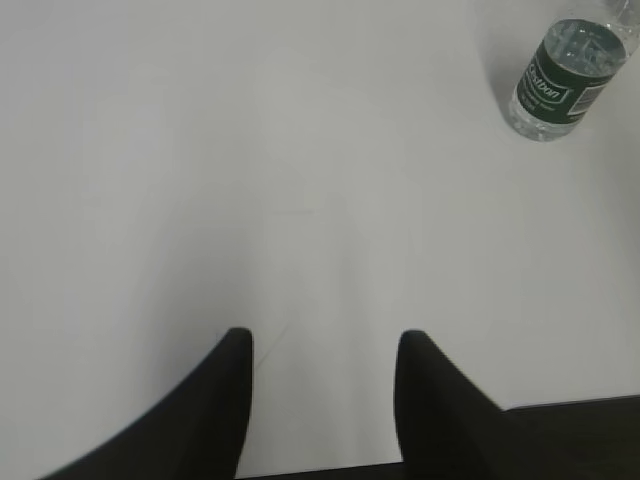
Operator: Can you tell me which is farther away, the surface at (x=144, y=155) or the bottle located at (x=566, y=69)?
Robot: surface at (x=144, y=155)
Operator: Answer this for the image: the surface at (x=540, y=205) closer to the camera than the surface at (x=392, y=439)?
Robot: No
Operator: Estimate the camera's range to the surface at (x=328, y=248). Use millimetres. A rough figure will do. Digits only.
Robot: 379
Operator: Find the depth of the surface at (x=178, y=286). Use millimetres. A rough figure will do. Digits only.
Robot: 364
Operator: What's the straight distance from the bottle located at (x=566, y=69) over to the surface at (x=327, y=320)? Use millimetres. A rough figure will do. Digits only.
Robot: 259
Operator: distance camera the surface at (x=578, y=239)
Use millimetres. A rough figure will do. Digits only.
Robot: 378
